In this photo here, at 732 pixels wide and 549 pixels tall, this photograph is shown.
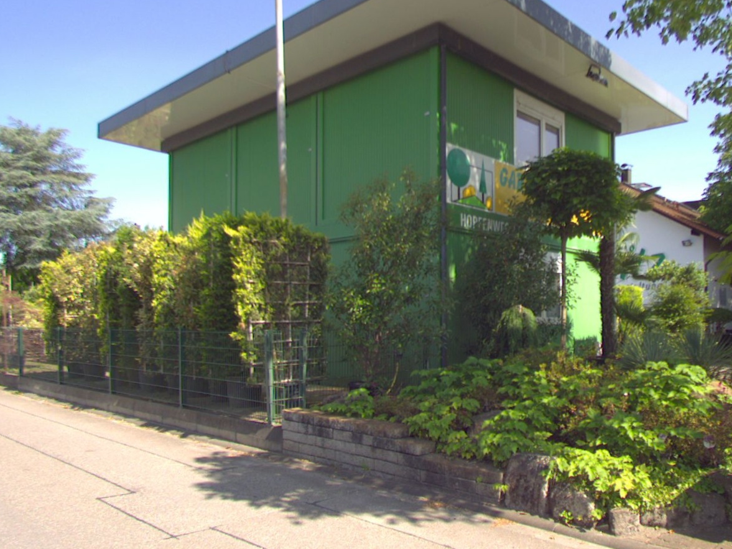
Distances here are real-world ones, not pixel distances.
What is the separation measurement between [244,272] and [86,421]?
13.8ft

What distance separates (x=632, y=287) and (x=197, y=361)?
8197mm

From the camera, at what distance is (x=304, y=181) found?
12.1 m

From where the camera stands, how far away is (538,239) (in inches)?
363

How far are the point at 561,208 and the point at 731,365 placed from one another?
3861mm

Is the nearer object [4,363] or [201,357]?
[201,357]

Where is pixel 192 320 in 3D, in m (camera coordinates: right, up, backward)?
(-2.41, -0.63, -8.99)

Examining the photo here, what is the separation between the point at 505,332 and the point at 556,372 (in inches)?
106

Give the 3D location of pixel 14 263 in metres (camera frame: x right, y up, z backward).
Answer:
(-28.03, 0.76, -53.28)

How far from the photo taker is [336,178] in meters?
11.4

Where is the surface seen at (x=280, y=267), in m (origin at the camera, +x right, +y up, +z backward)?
(-1.05, 0.08, -7.97)

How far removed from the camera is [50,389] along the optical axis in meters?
12.9

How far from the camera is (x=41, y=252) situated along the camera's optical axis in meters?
51.5

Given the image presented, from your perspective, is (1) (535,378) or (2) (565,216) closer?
(1) (535,378)

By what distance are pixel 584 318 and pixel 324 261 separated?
262 inches

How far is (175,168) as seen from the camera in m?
16.1

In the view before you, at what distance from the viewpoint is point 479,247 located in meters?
8.89

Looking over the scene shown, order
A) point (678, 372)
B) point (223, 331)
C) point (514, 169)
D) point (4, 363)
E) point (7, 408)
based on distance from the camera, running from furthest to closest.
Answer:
1. point (4, 363)
2. point (7, 408)
3. point (514, 169)
4. point (223, 331)
5. point (678, 372)

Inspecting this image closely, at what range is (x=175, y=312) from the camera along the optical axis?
966cm

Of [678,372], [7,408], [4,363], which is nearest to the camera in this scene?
[678,372]

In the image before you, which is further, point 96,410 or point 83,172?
point 83,172

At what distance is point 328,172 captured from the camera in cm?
1159

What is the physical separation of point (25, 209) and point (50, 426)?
51.5m
